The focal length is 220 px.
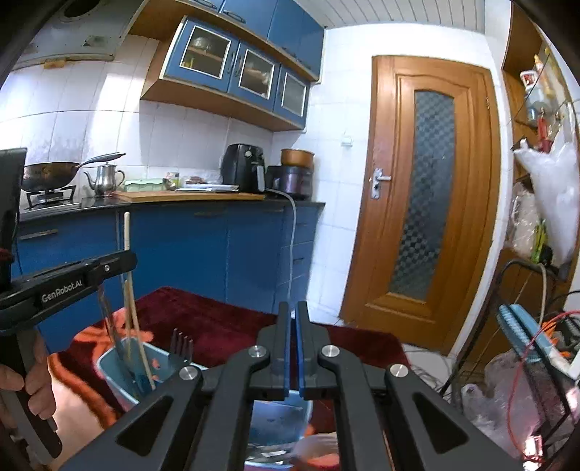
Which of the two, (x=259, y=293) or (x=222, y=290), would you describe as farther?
(x=259, y=293)

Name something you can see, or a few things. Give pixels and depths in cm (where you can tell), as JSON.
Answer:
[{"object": "holder", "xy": [112, 366]}, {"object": "dark fork", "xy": [181, 344], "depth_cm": 15.9}, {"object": "blue tray", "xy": [275, 416], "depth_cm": 15.8}, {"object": "chopstick", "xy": [126, 232]}]

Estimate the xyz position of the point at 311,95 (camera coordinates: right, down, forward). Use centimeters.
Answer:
(15.6, -117.6, 137.0)

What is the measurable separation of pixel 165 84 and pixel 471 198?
164.5 centimetres

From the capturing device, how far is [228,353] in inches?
12.54

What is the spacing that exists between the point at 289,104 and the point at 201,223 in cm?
103.5

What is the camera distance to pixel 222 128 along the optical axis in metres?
1.241

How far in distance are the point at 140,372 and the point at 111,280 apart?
1.818ft

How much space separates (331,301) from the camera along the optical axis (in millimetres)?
1587

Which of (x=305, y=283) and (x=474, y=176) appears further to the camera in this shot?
(x=305, y=283)

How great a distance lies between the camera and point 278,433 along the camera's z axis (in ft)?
0.524

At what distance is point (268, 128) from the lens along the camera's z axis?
4.930 feet

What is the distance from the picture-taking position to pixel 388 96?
1.005 meters

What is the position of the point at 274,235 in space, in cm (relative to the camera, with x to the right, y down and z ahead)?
(-8.8, -8.7, 118.0)

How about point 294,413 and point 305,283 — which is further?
point 305,283

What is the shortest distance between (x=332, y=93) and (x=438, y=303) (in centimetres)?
156.9

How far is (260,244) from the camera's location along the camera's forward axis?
110.9 cm

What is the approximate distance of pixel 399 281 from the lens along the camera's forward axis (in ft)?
4.008
